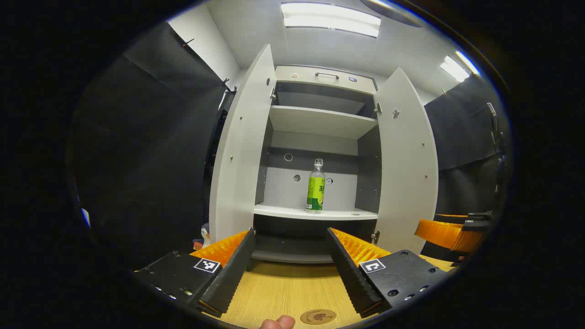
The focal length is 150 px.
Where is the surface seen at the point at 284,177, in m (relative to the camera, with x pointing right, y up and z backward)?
(-0.038, -0.062, -0.730)

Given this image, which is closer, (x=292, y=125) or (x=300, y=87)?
(x=300, y=87)

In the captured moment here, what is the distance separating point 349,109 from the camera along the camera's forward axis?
707mm

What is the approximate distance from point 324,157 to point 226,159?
1.901 ft

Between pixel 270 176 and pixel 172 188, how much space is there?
583 mm

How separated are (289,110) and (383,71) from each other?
6.836 feet

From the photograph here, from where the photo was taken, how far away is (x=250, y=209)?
0.402 metres

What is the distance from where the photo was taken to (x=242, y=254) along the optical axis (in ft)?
0.343

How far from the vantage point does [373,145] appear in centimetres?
57.4

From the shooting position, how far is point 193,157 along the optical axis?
797 millimetres

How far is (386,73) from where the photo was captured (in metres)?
1.408

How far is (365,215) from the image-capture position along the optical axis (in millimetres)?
454

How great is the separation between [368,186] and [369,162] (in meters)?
0.119

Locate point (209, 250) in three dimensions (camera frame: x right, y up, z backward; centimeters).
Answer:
(-6.9, -7.9, -8.9)

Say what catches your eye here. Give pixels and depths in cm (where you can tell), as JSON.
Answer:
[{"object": "bottle", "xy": [316, 186], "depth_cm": 50.3}, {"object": "cabinet", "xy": [320, 137], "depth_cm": 75.7}, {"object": "coaster", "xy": [318, 316]}, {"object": "table", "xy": [283, 288]}]

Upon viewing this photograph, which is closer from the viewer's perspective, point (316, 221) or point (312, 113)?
point (312, 113)

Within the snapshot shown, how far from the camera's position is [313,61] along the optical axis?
151.9 centimetres

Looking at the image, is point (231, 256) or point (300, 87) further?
point (300, 87)
